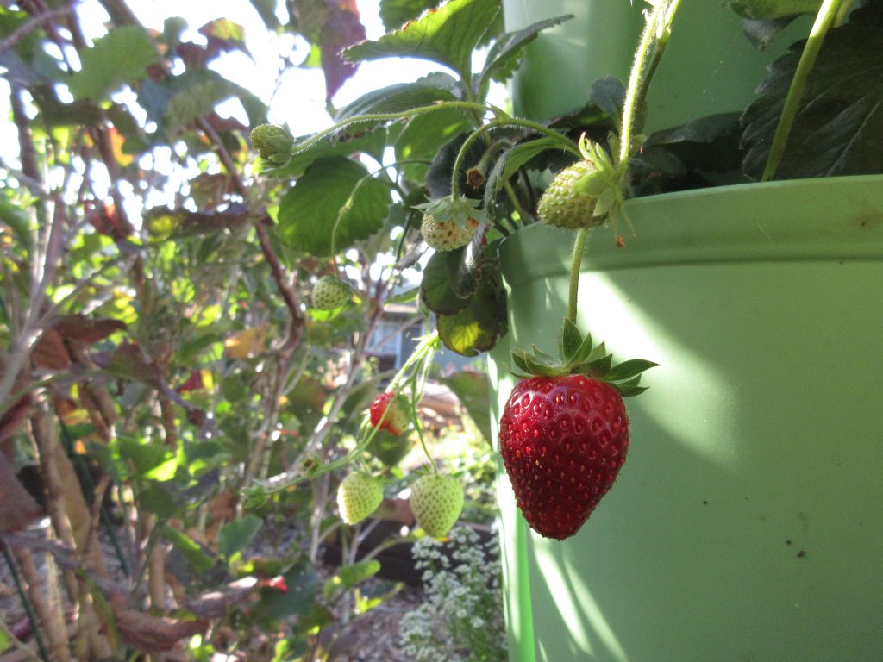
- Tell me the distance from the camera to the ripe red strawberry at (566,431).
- 146 millimeters
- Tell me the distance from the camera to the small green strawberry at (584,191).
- 138 millimeters
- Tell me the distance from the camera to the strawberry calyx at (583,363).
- 154 millimeters
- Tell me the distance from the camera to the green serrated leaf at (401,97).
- 202 millimeters
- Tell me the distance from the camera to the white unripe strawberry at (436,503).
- 239 millimeters
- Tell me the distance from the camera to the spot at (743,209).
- 143 millimeters
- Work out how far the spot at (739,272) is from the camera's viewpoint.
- 146 millimeters
